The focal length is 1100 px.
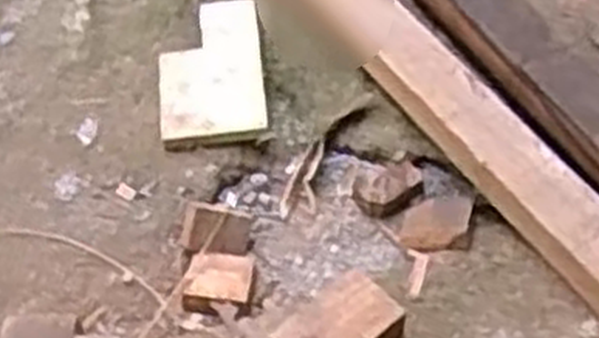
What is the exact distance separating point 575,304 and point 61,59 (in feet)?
1.814

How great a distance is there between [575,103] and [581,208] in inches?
4.66

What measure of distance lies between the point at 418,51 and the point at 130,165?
0.974 feet

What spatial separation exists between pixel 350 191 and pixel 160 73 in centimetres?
22.4

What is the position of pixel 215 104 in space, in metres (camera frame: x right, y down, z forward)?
(-0.080, -0.062, 1.059)

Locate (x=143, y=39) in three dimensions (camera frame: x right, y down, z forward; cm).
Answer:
(-16.0, -13.2, 112.9)

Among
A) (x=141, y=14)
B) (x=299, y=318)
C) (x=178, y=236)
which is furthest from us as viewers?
(x=141, y=14)

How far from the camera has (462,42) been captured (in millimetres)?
1071

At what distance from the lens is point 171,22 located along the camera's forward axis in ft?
3.768

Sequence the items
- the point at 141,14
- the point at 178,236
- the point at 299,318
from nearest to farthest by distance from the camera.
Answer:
the point at 299,318, the point at 178,236, the point at 141,14

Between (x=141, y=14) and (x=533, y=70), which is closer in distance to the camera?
(x=533, y=70)

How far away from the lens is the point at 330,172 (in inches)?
41.27

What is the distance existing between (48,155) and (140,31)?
7.02 inches

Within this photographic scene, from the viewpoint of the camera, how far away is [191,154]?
1040 mm

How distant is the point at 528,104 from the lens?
40.08 inches

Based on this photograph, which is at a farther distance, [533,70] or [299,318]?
[533,70]

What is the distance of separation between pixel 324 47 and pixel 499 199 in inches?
9.69

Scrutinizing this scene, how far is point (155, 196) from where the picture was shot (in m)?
1.012

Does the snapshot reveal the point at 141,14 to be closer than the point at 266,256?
No

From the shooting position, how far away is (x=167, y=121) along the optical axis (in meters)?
1.050

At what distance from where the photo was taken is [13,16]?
3.781 feet

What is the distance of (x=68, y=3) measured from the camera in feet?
3.810

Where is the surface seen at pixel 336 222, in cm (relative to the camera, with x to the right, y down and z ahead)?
(3.4, 5.0, 102.6)
